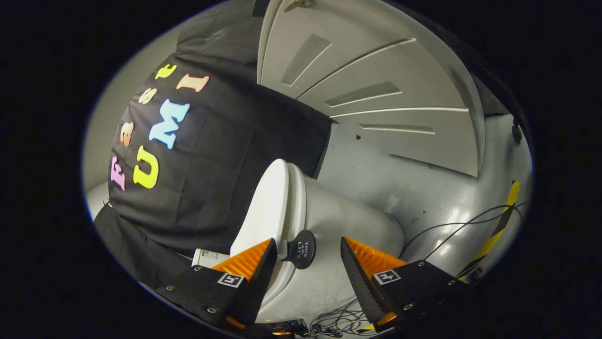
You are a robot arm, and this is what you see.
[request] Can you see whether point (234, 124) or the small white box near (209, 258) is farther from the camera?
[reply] Point (234, 124)
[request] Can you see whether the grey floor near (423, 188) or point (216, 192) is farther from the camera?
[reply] Point (216, 192)
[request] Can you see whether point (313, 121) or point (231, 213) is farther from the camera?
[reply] Point (313, 121)
